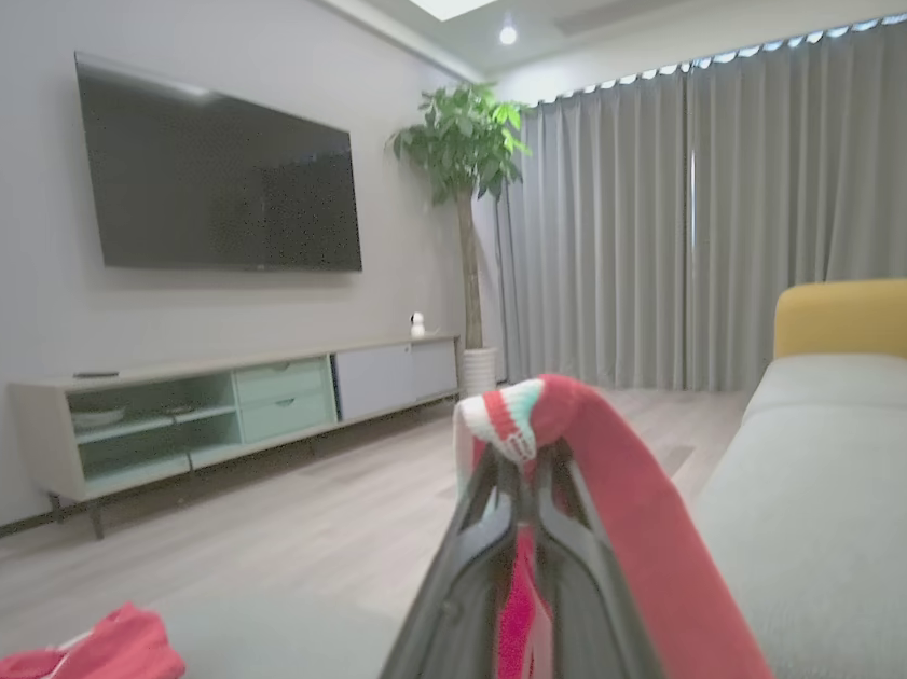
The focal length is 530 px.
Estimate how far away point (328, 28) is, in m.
2.622
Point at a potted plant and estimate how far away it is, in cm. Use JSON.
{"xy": [459, 146], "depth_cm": 309.9}
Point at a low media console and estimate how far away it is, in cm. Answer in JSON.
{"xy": [210, 412], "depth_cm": 192.6}
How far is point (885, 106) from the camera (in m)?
2.754
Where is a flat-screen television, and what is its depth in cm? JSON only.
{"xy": [224, 191], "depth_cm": 216.4}
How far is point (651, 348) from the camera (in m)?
3.641
